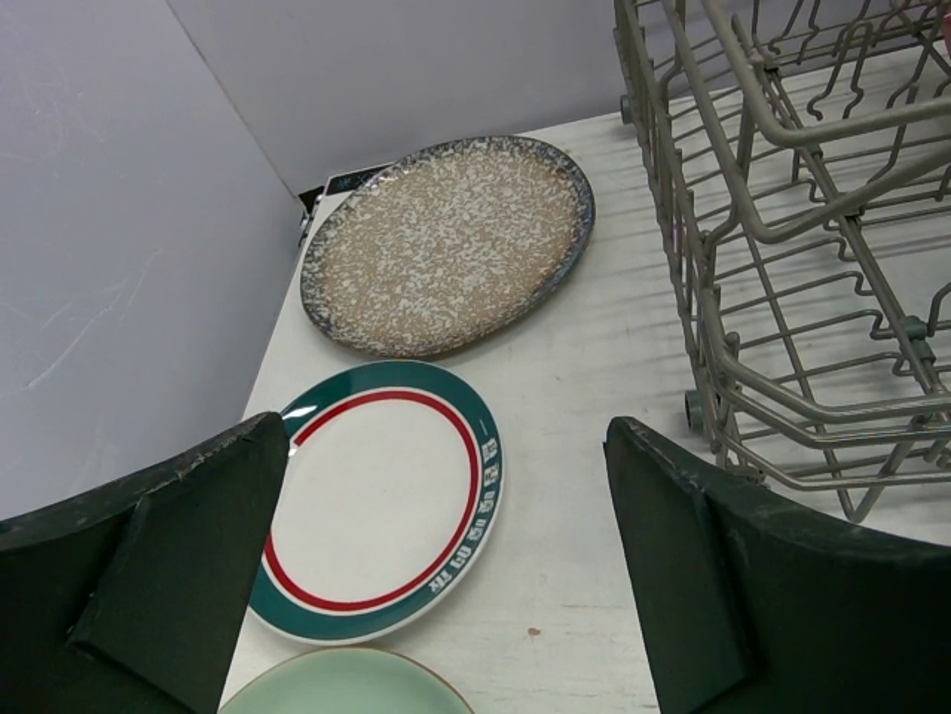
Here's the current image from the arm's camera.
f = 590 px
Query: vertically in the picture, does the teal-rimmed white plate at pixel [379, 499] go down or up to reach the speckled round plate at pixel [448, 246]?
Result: up
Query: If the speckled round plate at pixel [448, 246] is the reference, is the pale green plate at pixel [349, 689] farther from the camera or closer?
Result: closer
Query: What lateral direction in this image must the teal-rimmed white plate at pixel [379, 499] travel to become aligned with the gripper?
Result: right
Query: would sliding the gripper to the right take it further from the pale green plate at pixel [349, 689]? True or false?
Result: true
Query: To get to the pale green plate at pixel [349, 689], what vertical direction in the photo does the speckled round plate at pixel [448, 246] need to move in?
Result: down
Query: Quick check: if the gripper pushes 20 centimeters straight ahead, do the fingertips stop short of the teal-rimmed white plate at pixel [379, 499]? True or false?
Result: false
